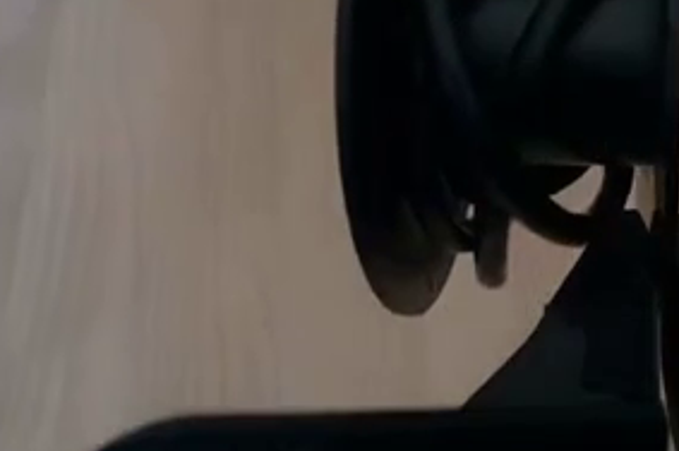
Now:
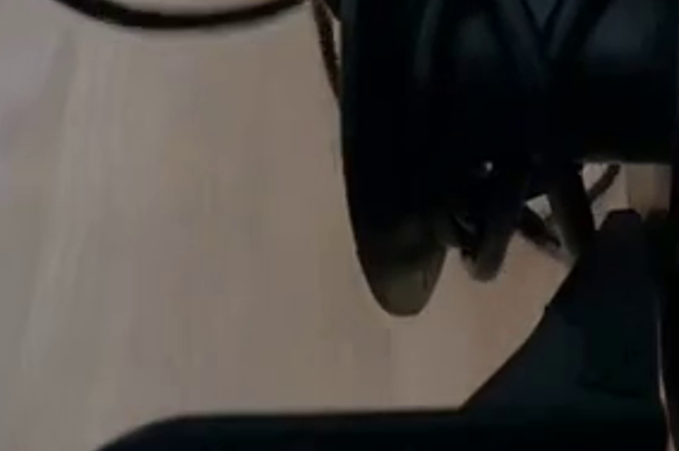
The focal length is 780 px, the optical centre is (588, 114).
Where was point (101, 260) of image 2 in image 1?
[96, 208]
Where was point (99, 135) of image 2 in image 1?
[92, 79]
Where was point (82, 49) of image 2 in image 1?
out of view
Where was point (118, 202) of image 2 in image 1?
[114, 149]
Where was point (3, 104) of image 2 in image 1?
out of view
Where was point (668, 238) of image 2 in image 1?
on the gripper
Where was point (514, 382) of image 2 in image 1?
on the gripper
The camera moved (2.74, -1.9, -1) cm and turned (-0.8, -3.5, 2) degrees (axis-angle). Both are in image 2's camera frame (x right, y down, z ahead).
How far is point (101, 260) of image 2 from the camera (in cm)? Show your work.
In image 1: (96, 208)
Lens distortion: small
Without the rotation = (96, 208) rotated by (0.8, 3.5, -2) degrees = (164, 210)
Parallax in x = 164 - 101 = 63 px
Pixels from centre = 164 - 588 = -424 px
Depth = (focal length × move right - pixels from centre × move ahead) / parallax = (780 × 2.74 - (-424) × (-1)) / 63 = (2137.2 - 424) / 63 = 1713.2 / 63 = 27.2 cm
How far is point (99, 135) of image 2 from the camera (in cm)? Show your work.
In image 1: (92, 79)
Lens distortion: small
Without the rotation = (92, 79) rotated by (0.8, 3.5, -2) degrees = (155, 85)
Parallax in x = 155 - 99 = 56 px
Pixels from centre = 155 - 588 = -433 px
Depth = (focal length × move right - pixels from centre × move ahead) / parallax = (780 × 2.74 - (-433) × (-1)) / 56 = (2137.2 - 433) / 56 = 1704.2 / 56 = 30.4 cm
